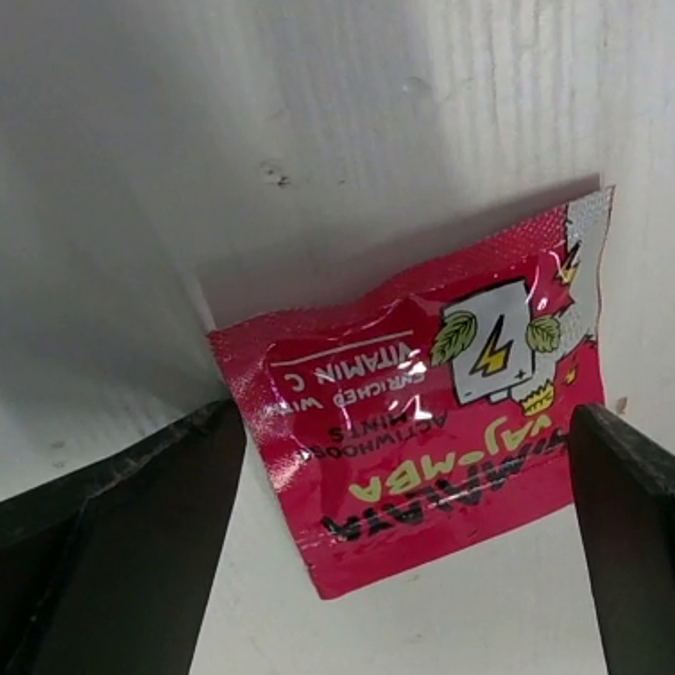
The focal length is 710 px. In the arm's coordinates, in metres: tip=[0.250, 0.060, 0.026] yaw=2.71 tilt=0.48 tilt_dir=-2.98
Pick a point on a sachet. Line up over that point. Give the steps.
Sachet: at (430, 389)
Going straight down, the gripper lands at: (390, 403)
Error right in the picture: about 0.009 m
Error up in the picture: about 0.001 m
Picture right, in the arm's axes = (cos(yaw), sin(yaw)) = (cos(2.71), sin(2.71)) = (-0.908, 0.418)
Picture up, in the arm's axes = (-sin(yaw), cos(yaw)) = (-0.418, -0.908)
Move = error right * picture right + error up * picture up = 0.009 * (-0.908, 0.418) + 0.001 * (-0.418, -0.908) = (-0.009, 0.003) m
Target = tip + move = (0.250, 0.060) + (-0.009, 0.003) = (0.241, 0.063) m
Length of the move = sqrt((-0.009)^2 + 0.003^2) = 0.009 m
Lined up before moving (within 0.02 m)? 0.009 < 0.02, so yes
